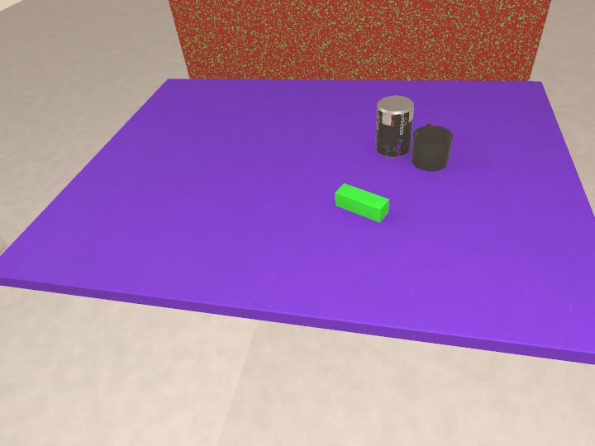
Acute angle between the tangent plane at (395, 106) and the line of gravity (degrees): 90
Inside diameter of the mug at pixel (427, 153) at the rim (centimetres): 6.8
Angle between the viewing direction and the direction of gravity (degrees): 47
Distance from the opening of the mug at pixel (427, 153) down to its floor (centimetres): 5.8
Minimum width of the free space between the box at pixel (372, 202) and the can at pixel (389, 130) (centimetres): 15.2
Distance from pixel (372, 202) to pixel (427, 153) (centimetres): 17.6
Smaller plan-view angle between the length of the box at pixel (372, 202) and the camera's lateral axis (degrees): 36
